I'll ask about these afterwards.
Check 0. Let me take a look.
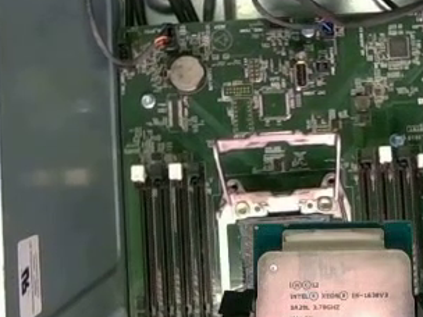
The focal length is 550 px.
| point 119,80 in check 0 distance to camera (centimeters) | 32.9 |
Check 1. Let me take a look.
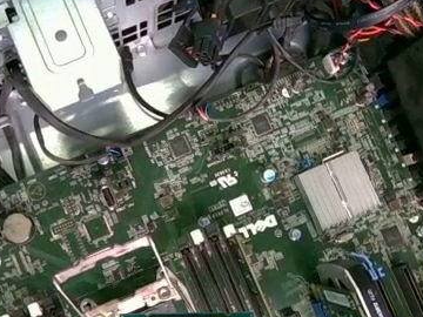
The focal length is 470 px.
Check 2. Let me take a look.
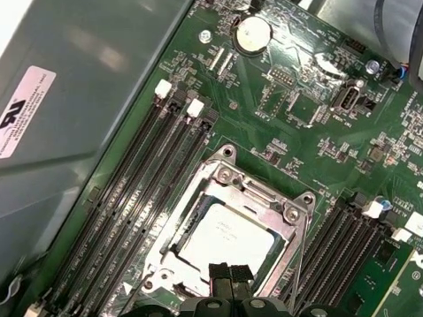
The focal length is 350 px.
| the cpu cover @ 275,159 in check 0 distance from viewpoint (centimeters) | 31.6 |
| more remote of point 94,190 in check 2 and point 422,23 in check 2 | point 94,190 in check 2 |
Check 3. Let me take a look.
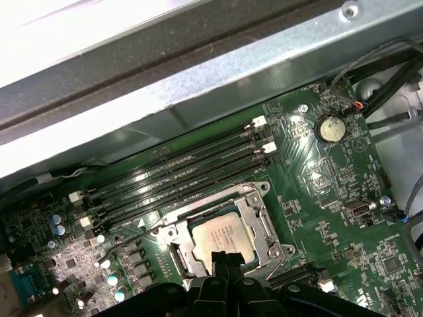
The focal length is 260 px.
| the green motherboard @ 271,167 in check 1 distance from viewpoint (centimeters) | 32.9 |
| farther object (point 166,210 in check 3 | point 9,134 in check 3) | point 166,210 in check 3 |
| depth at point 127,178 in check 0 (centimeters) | 32.8 |
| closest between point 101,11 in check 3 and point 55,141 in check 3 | point 55,141 in check 3 |
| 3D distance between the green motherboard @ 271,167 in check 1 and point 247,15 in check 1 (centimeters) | 10.7 |
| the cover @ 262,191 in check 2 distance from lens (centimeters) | 20.6 |
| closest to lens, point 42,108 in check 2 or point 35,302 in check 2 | point 42,108 in check 2 |
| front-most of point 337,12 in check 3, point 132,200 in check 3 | point 337,12 in check 3 |
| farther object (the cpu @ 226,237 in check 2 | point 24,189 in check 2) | cpu @ 226,237 in check 2 |
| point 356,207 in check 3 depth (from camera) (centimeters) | 20.0 |
